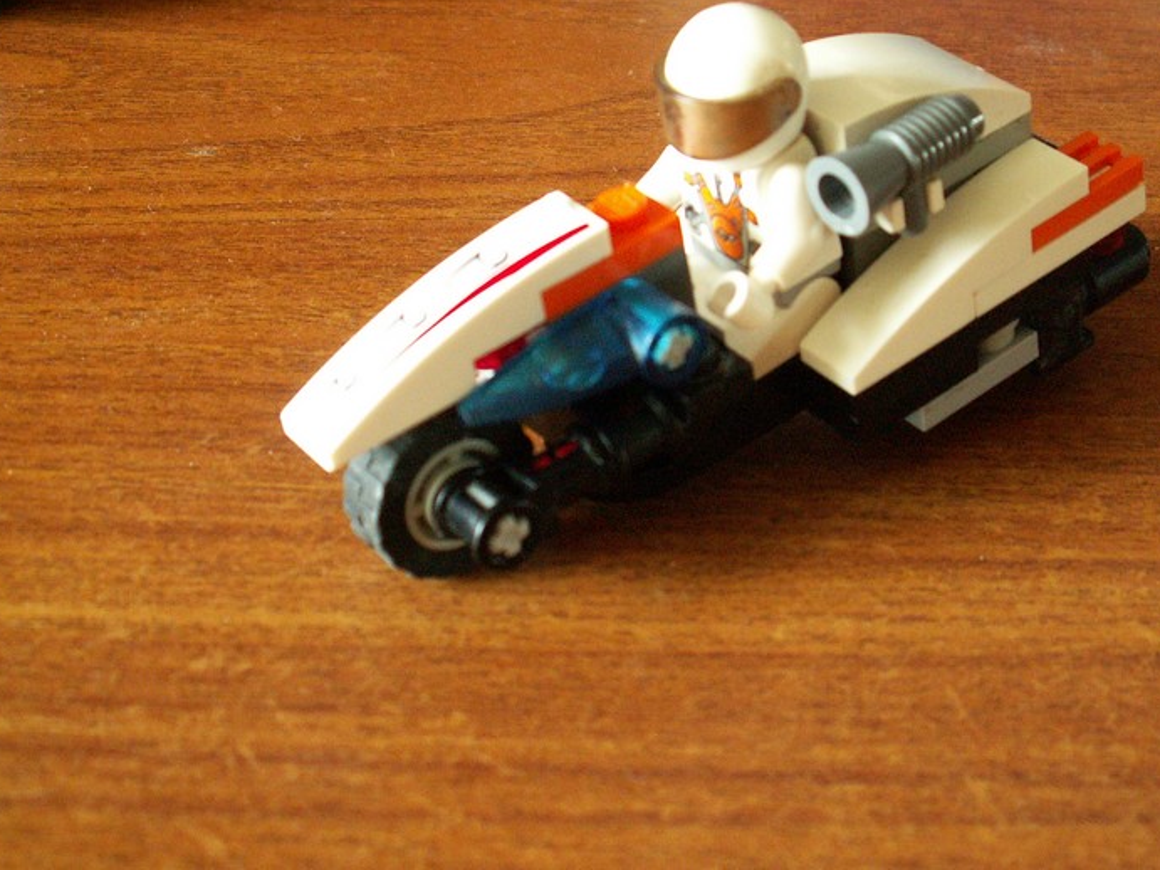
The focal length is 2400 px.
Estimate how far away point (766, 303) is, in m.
0.221
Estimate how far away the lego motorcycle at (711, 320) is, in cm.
23.7
